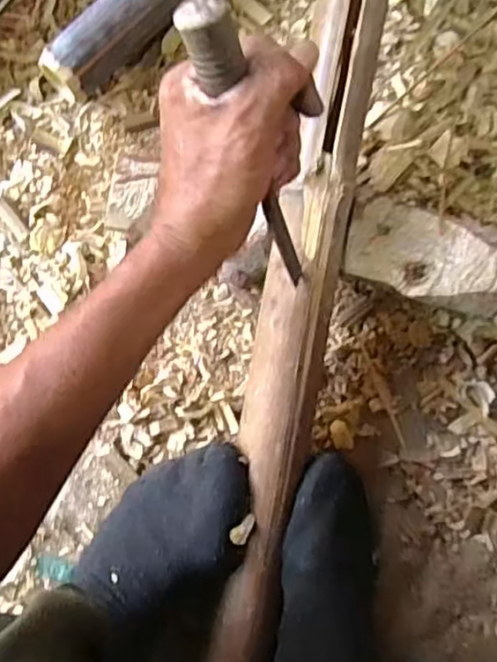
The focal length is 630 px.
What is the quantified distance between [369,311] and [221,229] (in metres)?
0.279

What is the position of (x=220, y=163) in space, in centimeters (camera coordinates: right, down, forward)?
(-1.5, -8.5, 30.6)

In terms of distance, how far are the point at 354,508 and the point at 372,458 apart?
5.6cm

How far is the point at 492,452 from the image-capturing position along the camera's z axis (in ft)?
1.958

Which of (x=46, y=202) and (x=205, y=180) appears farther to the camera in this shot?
(x=46, y=202)

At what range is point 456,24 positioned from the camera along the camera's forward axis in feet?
1.878

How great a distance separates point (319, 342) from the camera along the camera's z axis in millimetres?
508

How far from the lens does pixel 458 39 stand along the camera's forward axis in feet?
1.869

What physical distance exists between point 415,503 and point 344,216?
10.08 inches

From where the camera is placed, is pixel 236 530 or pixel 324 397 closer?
pixel 236 530

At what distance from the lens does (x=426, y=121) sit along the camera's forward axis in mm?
575

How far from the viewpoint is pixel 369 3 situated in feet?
1.505

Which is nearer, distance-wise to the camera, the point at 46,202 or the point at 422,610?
the point at 46,202

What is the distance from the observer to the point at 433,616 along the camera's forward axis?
58.9cm

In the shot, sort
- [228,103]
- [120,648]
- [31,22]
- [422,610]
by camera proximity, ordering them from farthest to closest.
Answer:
[422,610], [31,22], [120,648], [228,103]

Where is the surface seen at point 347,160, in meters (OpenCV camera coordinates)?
(0.073, -0.133, 0.481)

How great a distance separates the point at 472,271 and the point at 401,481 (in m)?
0.186

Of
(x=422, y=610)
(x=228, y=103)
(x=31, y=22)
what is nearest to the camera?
(x=228, y=103)

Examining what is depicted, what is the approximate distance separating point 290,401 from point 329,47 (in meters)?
0.271

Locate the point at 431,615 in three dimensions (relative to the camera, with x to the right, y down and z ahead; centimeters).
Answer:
(13.9, 22.1, 58.9)

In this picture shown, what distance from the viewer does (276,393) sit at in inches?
19.62

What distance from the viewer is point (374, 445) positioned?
1.903 feet

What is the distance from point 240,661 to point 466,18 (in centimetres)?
57.0
